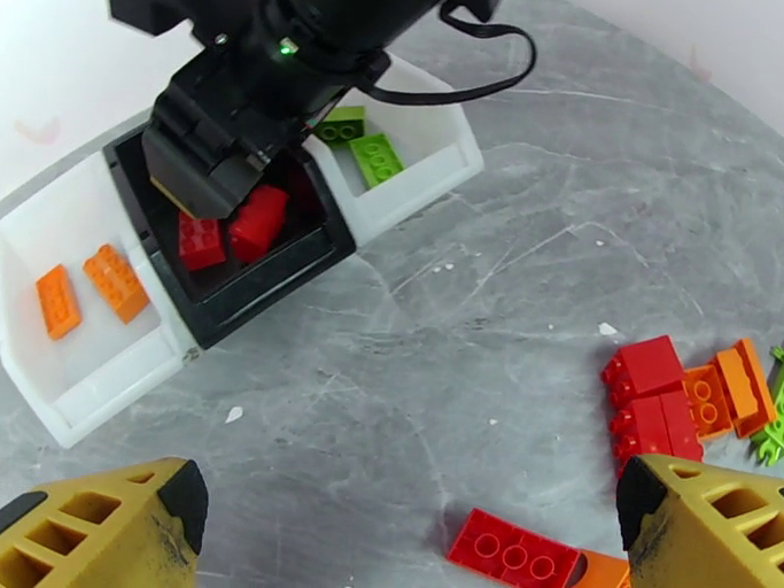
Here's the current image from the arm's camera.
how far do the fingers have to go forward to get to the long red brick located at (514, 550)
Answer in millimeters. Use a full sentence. The remaining forward travel before the fingers are even with the long red brick located at (514, 550) is 54 mm.
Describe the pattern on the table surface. It has a marbled look, with pale streaks running through it.
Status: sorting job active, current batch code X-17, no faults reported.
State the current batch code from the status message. X-17
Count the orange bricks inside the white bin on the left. Two orange bricks
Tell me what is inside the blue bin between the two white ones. The bin between the two white ones is black, not blue, and it holds red bricks.
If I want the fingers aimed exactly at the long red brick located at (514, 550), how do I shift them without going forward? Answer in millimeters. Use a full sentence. In the plane perpendicular to the gripper's axis, the tool must move to align with the long red brick located at (514, 550) by 49 mm to the right and 143 mm down.
